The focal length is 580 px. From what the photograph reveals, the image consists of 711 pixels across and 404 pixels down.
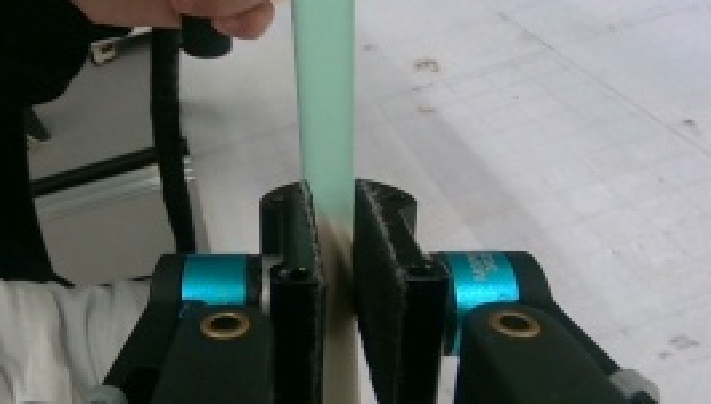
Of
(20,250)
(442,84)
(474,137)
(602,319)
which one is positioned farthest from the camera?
(20,250)

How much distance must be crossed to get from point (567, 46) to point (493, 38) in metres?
0.05

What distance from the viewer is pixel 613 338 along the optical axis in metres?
0.24

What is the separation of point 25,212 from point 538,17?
43.9cm

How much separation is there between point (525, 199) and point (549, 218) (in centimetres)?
1.7

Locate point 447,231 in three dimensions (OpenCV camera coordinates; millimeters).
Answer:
(43, 14, 287)

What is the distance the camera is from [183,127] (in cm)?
38.5

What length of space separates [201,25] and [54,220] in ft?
4.18

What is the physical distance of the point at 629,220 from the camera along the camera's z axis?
283mm

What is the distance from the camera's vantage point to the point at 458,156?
0.33 m

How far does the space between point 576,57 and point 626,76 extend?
3.5 centimetres

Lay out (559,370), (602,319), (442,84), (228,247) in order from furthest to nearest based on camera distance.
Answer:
(442,84), (228,247), (602,319), (559,370)

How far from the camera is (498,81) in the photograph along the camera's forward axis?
1.259ft

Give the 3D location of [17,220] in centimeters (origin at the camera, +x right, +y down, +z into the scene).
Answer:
(-28.7, 1.6, 45.7)

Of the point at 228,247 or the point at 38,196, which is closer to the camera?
the point at 228,247

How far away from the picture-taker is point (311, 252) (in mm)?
82

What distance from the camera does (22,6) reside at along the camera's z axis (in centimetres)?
29.6

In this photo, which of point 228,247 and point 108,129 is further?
point 108,129

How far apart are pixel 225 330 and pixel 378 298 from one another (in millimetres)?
27

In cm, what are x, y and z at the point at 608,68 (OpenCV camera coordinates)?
(15.3, -8.2, 38.3)

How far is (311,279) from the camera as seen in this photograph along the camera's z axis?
0.08 meters

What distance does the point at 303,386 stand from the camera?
0.256 feet

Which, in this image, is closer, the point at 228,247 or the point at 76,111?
the point at 228,247
